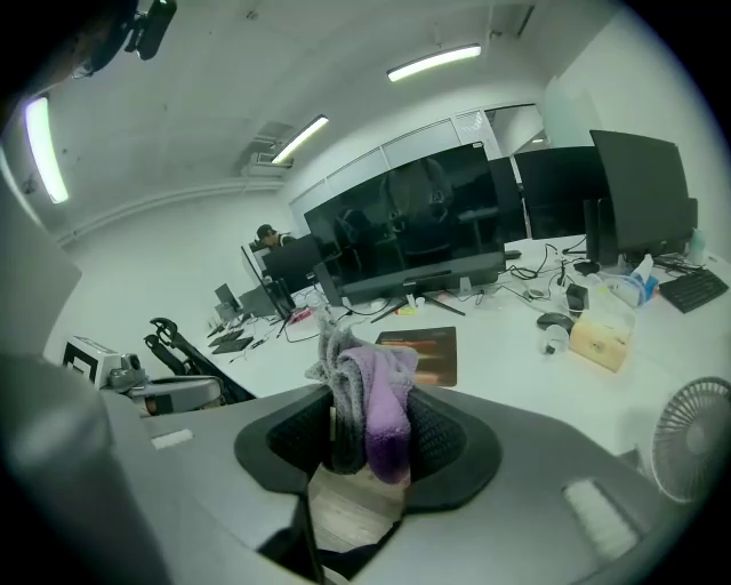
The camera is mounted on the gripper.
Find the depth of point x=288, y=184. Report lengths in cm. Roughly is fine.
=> 339
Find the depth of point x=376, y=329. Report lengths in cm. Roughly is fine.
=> 60
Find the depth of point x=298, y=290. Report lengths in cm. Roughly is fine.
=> 129
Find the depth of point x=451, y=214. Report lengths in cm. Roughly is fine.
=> 43
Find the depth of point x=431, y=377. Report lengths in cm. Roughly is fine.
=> 34
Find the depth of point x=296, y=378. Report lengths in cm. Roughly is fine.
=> 50
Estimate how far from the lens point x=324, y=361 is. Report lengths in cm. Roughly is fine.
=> 10
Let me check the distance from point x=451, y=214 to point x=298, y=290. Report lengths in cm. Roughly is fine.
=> 117
